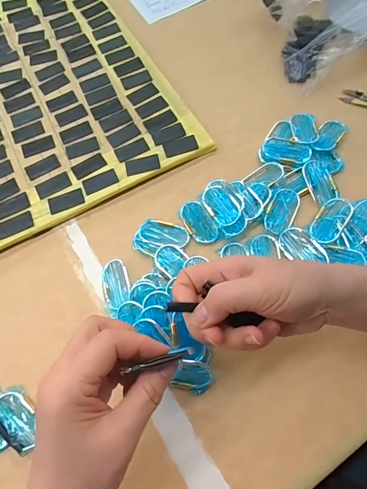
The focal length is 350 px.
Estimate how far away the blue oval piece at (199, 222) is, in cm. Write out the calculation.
Endpoints: (186, 203), (212, 243)
Actual size ≈ 5.5 cm
Apparent size = sqrt((212 - 186)^2 + (243 - 203)^2) = 48 px
Distance = focal length * actual size / apparent size = 350 * 5.5 / 48 = 40.1 cm
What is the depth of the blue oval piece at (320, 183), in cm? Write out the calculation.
Endpoints: (309, 161), (329, 200)
Actual size ≈ 5.2 cm
Apparent size = sqrt((329 - 309)^2 + (200 - 161)^2) = 44 px
Distance = focal length * actual size / apparent size = 350 * 5.2 / 44 = 41.4 cm
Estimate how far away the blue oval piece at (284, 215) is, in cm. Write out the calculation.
Endpoints: (290, 189), (272, 234)
Actual size ≈ 5.5 cm
Apparent size = sqrt((290 - 272)^2 + (234 - 189)^2) = 48 px
Distance = focal length * actual size / apparent size = 350 * 5.5 / 48 = 40.1 cm
